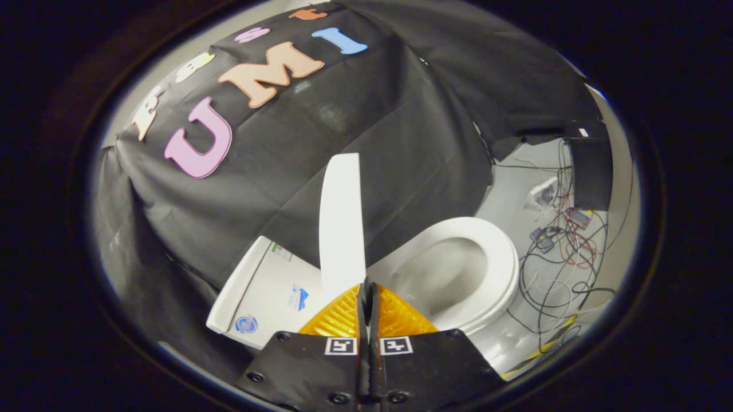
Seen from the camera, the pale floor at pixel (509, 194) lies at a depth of 81.5 cm.
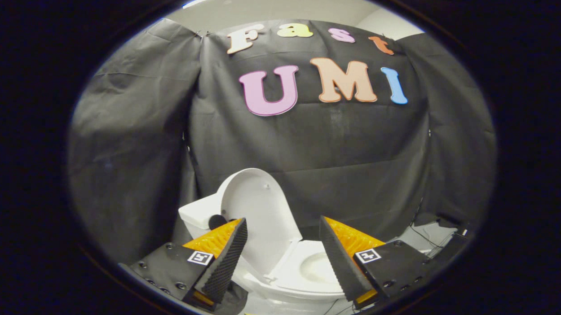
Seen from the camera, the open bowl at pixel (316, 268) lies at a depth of 37.8 cm.
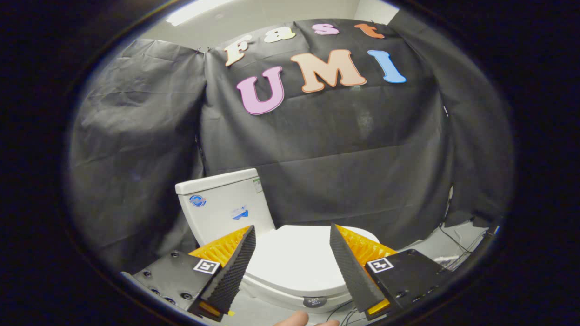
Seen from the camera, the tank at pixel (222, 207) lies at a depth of 46.0 cm.
